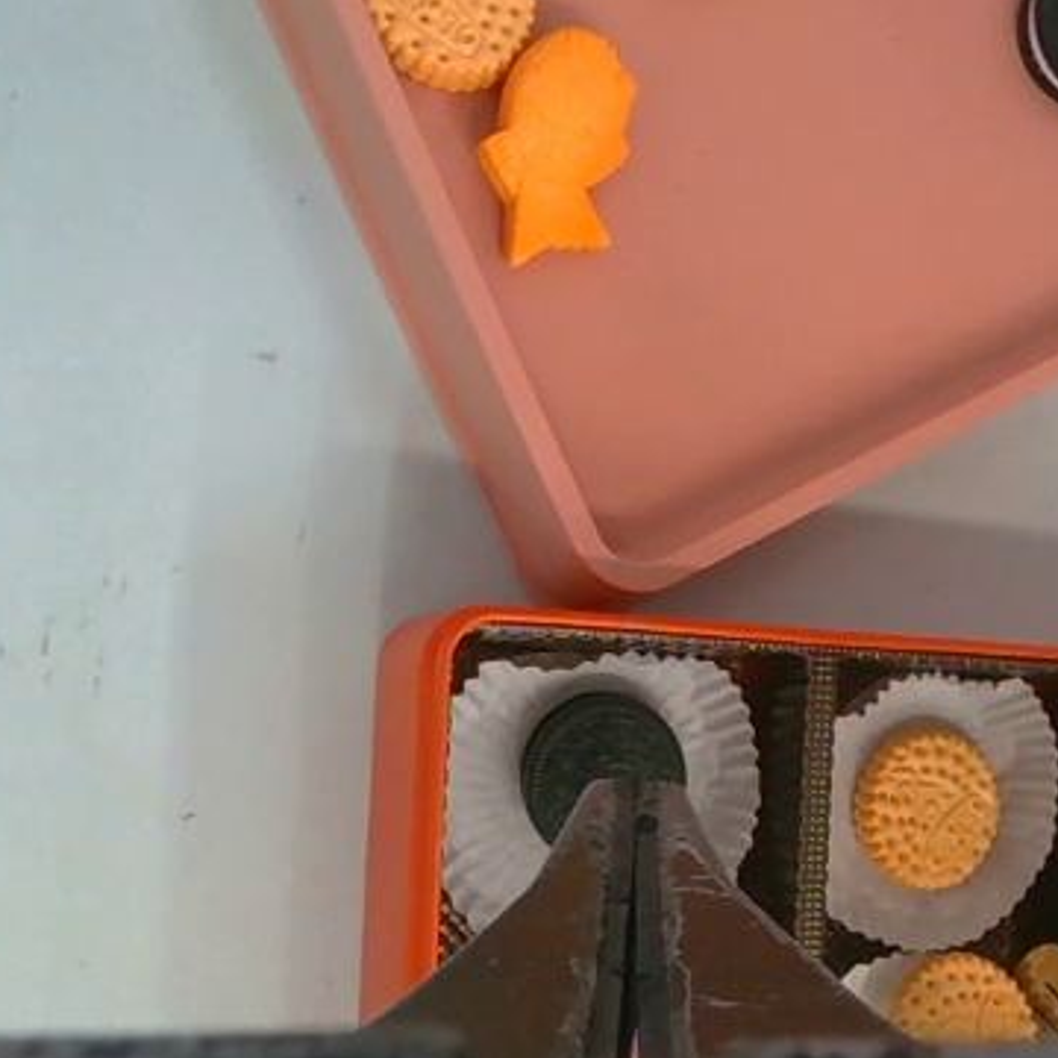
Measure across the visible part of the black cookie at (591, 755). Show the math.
Real size ~ 4.3 cm
Opposite edges: (520, 785), (664, 726)
Size in the image = sqrt((664 - 520)**2 + (785 - 726)**2) = 156 px
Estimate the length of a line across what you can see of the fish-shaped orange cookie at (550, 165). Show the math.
Real size ~ 5.8 cm
Opposite edges: (533, 253), (577, 32)
Size in the image = sqrt((577 - 533)**2 + (253 - 32)**2) = 225 px
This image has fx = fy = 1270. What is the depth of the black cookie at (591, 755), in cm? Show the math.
Distance from the camera = focal length * real size / size in the image = 1270 * 4.3 / 156 = 35.0 cm
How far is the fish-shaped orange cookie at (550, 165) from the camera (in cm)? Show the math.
Distance from the camera = focal length * real size / size in the image = 1270 * 5.8 / 225 = 32.7 cm
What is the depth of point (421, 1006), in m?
0.084
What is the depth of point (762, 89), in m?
0.368
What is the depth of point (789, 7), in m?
0.371
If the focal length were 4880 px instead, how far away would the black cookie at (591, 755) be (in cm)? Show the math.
Distance from the camera = focal length * real size / size in the image = 4880 * 4.3 / 156 = 134.5 cm
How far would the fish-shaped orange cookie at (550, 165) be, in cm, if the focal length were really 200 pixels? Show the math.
Distance from the camera = focal length * real size / size in the image = 200 * 5.8 / 225 = 5.2 cm
